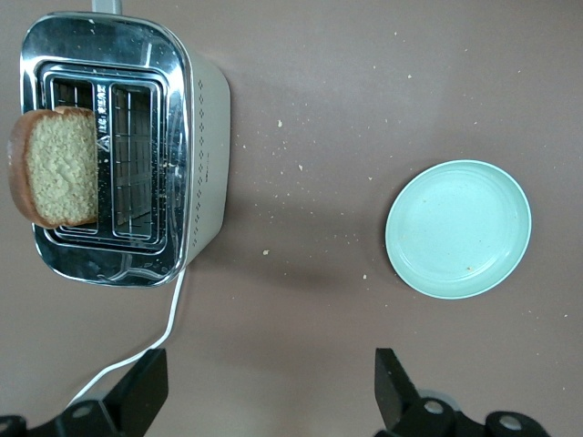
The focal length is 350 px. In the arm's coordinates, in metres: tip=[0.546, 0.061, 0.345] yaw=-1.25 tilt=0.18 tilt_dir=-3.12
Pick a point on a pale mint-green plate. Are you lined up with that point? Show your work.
Pale mint-green plate: pixel (458, 234)
Going straight down, the gripper lands at: (299, 203)
Offset right in the picture ≈ 0.227 m
Offset up in the picture ≈ -0.047 m
Picture right, in the arm's axes = (cos(yaw), sin(yaw)) = (cos(-1.25), sin(-1.25)) = (0.315, -0.949)
Picture up, in the arm's axes = (-sin(yaw), cos(yaw)) = (0.949, 0.315)
Move = offset right × picture right + offset up × picture up = 0.227 × (0.315, -0.949) + (-0.047) × (0.949, 0.315) = (0.027, -0.230) m
Target = tip + move = (0.546, 0.061) + (0.027, -0.230) = (0.573, -0.169) m
Distance to move = √(0.027² + (-0.230)²) = 0.232 m
Lined up (within 0.02 m)? 0.232 ≥ 0.02, so no
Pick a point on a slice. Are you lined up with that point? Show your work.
Slice: pixel (51, 143)
Going straight down, the gripper lands at: (299, 203)
Offset right in the picture ≈ -0.197 m
Offset up in the picture ≈ 0.096 m
Picture right, in the arm's axes = (cos(yaw), sin(yaw)) = (cos(-1.25), sin(-1.25)) = (0.315, -0.949)
Picture up, in the arm's axes = (-sin(yaw), cos(yaw)) = (0.949, 0.315)
Move = offset right × picture right + offset up × picture up = -0.197 × (0.315, -0.949) + 0.096 × (0.949, 0.315) = (0.029, 0.217) m
Target = tip + move = (0.546, 0.061) + (0.029, 0.217) = (0.575, 0.278) m
Distance to move = √(0.029² + 0.217²) = 0.219 m
Lined up (within 0.02 m)? 0.219 ≥ 0.02, so no
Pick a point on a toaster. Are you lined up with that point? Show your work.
Toaster: pixel (158, 99)
Going straight down, the gripper lands at: (299, 203)
Offset right in the picture ≈ -0.112 m
Offset up in the picture ≈ 0.129 m
Picture right, in the arm's axes = (cos(yaw), sin(yaw)) = (cos(-1.25), sin(-1.25)) = (0.315, -0.949)
Picture up, in the arm's axes = (-sin(yaw), cos(yaw)) = (0.949, 0.315)
Move = offset right × picture right + offset up × picture up = -0.112 × (0.315, -0.949) + 0.129 × (0.949, 0.315) = (0.087, 0.147) m
Target = tip + move = (0.546, 0.061) + (0.087, 0.147) = (0.633, 0.208) m
Distance to move = √(0.087² + 0.147²) = 0.171 m
Lined up (within 0.02 m)? 0.171 ≥ 0.02, so no
